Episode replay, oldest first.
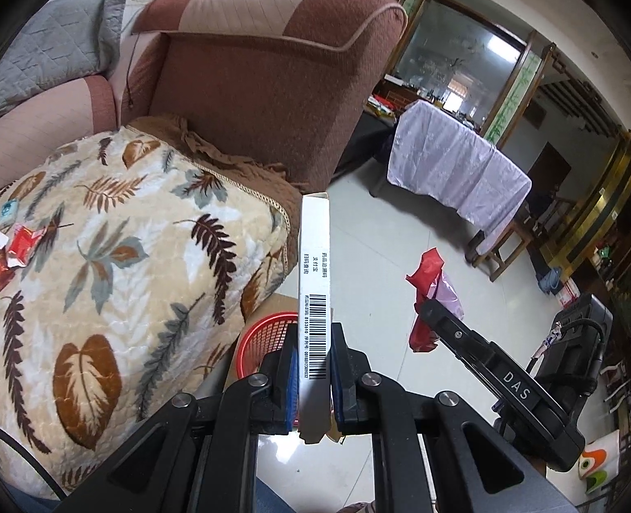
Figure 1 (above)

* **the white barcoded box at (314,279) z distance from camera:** 11.0 cm
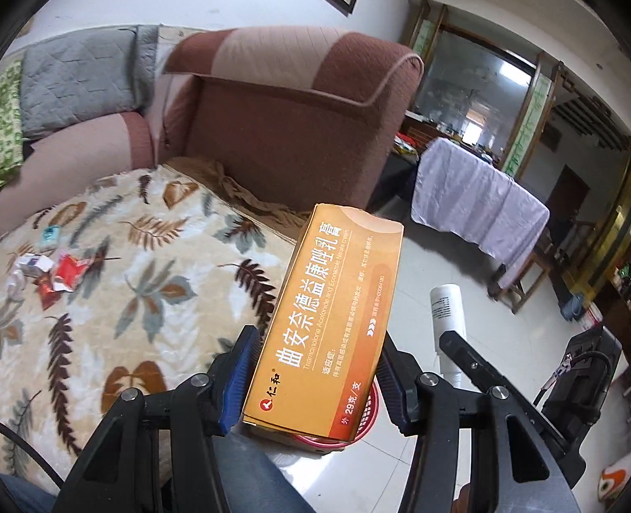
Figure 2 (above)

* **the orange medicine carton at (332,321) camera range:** 9.7 cm
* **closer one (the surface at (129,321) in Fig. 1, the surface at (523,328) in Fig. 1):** the surface at (129,321) in Fig. 1
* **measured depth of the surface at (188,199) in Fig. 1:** 42.4 cm
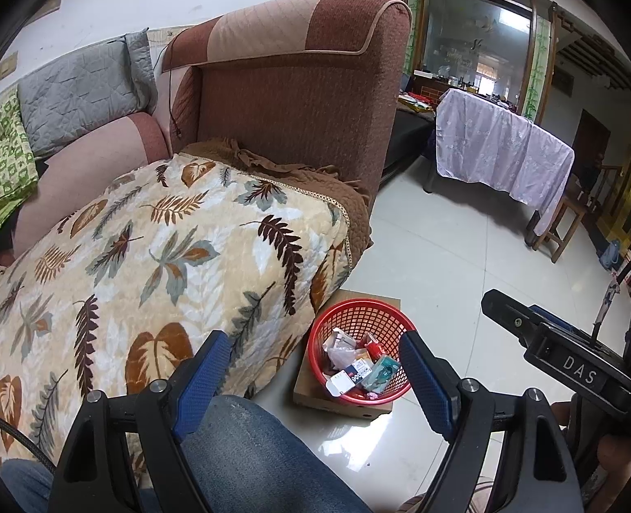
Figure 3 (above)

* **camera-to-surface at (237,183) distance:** 58.4 cm
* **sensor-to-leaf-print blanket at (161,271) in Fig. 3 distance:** 36.1 cm
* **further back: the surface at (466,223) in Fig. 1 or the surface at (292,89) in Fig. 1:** the surface at (466,223) in Fig. 1
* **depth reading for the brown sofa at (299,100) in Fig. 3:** 58.1 cm
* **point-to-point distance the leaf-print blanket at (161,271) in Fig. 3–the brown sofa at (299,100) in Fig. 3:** 54.0 cm
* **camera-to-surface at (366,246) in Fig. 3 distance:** 68.0 cm
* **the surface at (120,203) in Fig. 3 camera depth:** 52.2 cm
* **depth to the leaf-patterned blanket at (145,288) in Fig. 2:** 36.0 cm
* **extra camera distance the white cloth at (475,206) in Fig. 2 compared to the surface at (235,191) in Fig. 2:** 73.7 cm
